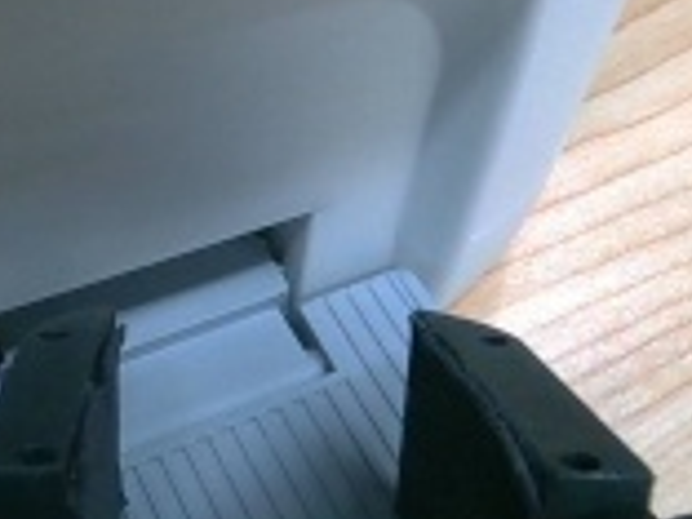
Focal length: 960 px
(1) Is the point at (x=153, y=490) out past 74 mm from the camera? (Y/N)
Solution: Y
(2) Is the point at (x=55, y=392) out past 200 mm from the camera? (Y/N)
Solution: N
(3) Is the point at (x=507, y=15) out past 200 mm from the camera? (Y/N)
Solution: N
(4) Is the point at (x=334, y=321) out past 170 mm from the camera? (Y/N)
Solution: N
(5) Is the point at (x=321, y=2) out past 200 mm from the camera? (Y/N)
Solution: N
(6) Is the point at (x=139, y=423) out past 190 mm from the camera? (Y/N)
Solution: N
